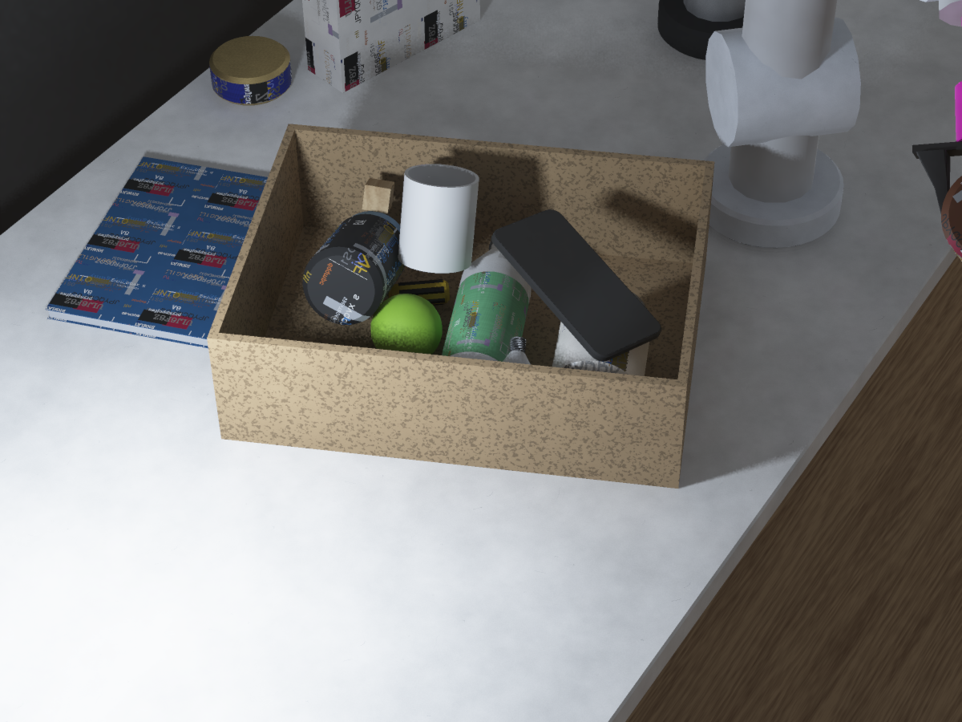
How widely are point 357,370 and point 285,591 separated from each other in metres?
0.193

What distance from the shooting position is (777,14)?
1.798m

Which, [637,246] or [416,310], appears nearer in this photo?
[416,310]

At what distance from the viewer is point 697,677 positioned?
268.4cm

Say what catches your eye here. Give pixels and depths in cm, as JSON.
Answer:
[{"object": "jar", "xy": [354, 269], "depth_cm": 177.4}, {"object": "book", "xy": [162, 253], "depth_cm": 193.4}]

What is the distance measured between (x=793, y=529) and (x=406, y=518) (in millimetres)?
1283

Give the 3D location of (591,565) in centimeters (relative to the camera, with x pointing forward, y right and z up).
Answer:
(165.9, 9.0, -16.8)

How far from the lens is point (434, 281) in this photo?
187.8cm

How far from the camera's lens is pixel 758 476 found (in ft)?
5.673

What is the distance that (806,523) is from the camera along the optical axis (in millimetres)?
2880

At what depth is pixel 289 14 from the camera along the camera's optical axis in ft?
7.373

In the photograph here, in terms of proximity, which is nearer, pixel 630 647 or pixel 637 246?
pixel 630 647

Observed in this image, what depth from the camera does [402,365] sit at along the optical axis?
1.672 metres

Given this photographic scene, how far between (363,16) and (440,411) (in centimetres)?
57.1

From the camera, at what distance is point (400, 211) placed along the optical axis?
6.374 ft

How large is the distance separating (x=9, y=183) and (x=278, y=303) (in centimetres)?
43.0

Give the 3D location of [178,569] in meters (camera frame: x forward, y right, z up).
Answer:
(1.661, -0.248, -0.171)

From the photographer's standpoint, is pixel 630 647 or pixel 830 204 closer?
pixel 630 647
